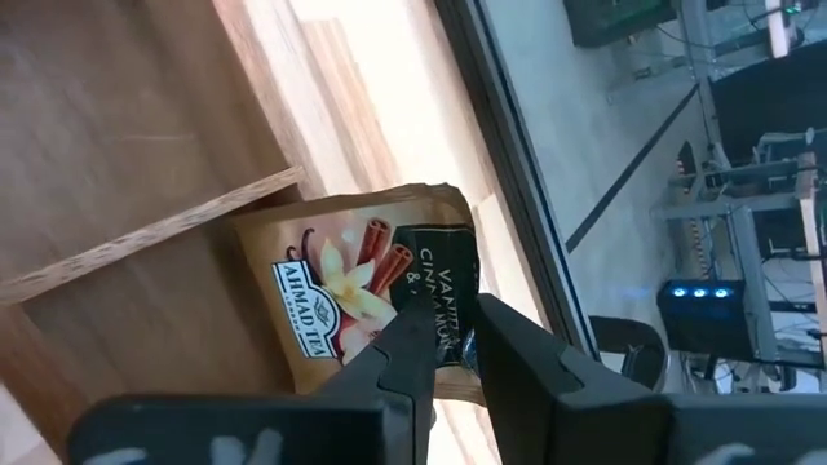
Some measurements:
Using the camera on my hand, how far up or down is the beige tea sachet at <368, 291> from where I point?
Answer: 0.1 inches up.
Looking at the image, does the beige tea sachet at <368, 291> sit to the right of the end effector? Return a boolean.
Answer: False
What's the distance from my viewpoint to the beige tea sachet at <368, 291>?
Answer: 4.4 inches.
